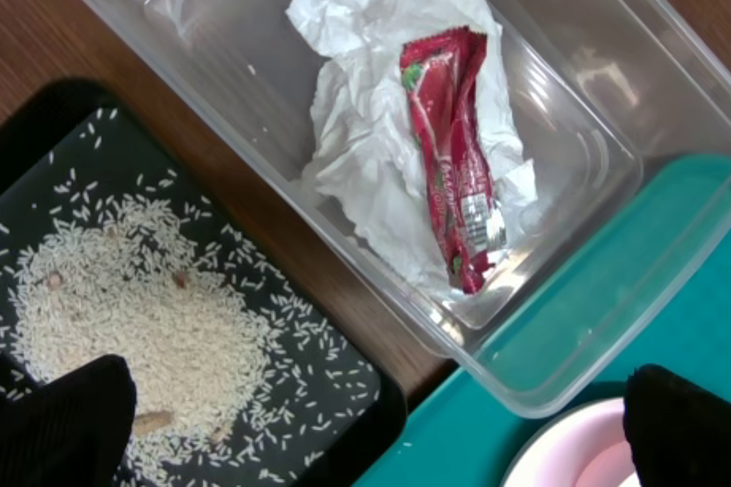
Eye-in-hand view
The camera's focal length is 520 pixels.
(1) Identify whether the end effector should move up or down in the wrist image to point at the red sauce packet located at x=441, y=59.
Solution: up
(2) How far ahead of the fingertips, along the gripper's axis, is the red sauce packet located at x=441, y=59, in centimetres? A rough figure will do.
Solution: roughly 21 cm
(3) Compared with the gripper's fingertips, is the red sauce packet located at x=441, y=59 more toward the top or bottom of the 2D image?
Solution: top
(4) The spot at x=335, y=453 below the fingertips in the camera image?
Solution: yes
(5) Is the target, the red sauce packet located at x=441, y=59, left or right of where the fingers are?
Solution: right
